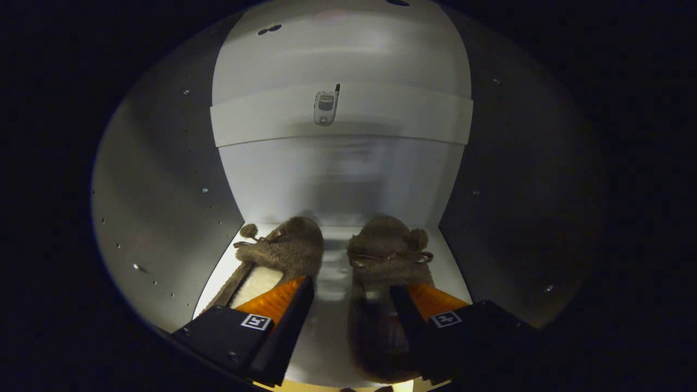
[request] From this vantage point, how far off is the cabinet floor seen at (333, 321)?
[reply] about 14.1 cm
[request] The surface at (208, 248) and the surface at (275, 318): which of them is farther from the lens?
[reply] the surface at (208, 248)
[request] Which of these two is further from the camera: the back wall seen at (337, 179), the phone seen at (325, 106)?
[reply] the back wall
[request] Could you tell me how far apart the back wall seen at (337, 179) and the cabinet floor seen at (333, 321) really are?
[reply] about 19.1 cm
